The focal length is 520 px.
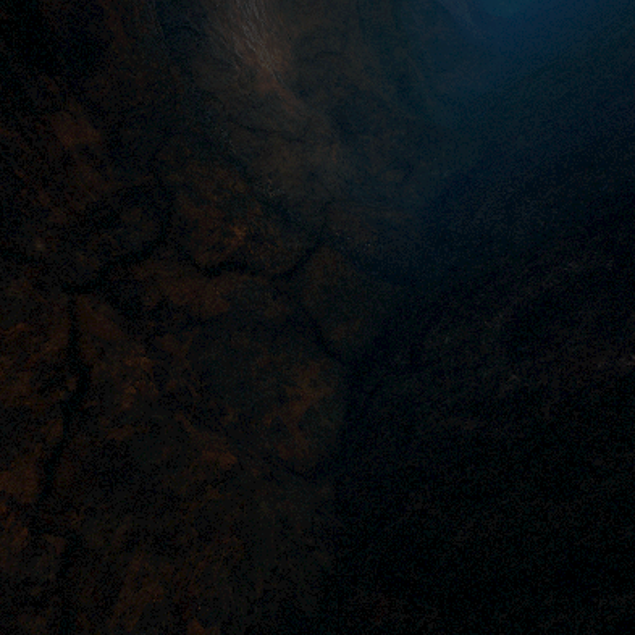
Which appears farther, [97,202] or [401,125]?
[401,125]

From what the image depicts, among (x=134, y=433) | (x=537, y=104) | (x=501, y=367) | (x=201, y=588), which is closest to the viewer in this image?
(x=201, y=588)

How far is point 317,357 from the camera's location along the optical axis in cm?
529

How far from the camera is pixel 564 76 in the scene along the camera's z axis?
9.53 metres

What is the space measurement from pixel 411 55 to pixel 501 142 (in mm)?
4570

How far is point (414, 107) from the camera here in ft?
38.2

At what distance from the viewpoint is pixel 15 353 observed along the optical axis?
344cm

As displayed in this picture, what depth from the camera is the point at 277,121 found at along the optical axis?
6769mm

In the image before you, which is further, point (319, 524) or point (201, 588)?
point (319, 524)

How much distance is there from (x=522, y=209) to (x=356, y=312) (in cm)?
225

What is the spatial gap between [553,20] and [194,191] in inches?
605

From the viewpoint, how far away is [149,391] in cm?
391

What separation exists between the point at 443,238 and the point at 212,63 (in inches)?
142

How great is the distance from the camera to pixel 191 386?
172 inches

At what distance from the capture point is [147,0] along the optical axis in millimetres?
4968

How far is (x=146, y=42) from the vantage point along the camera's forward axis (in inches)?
194

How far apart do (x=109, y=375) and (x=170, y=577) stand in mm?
1391

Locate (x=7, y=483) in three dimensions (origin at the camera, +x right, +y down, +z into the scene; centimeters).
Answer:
(-203, 108, 329)

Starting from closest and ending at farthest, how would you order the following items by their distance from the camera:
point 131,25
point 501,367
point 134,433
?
point 134,433, point 501,367, point 131,25

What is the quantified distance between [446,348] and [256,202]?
8.86 feet

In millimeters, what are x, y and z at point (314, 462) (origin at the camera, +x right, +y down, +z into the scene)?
(-54, 1214, 4590)

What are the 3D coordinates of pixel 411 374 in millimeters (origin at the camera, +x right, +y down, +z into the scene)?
(791, 467, 4726)

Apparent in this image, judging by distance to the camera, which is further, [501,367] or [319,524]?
[501,367]
